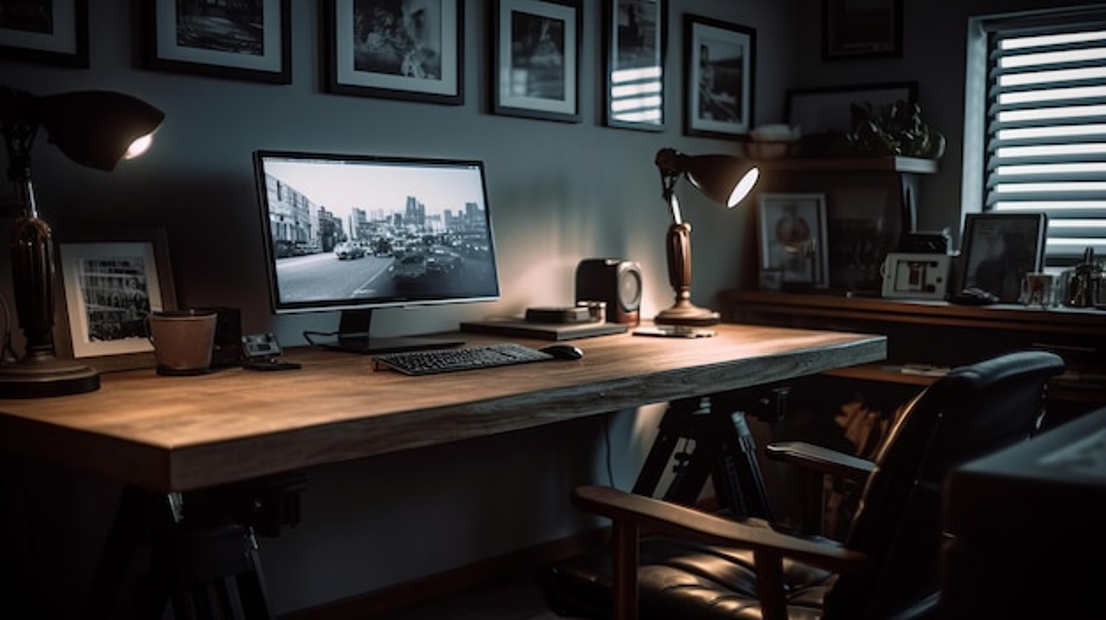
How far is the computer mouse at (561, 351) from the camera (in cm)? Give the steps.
Edge pixels: (541, 352), (583, 352)
Real span ≈ 9.3 cm
Span in the image = 583 - 541 = 42 px
Focal length ≈ 1150 px
Depth = focal length * real span / span in the image = 1150 * 9.3 / 42 = 254.6 cm
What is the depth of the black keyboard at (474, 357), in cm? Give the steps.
Edge pixels: (374, 368), (543, 352)
Real span ≈ 35.8 cm
Span in the image = sqrt((543 - 374)^2 + (368 - 352)^2) = 170 px
Depth = focal length * real span / span in the image = 1150 * 35.8 / 170 = 242.2 cm
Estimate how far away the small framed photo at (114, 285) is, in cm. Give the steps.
Edge pixels: (117, 227), (117, 355)
Real span ≈ 26.2 cm
Span in the image = 355 - 227 = 128 px
Depth = focal length * real span / span in the image = 1150 * 26.2 / 128 = 235.4 cm
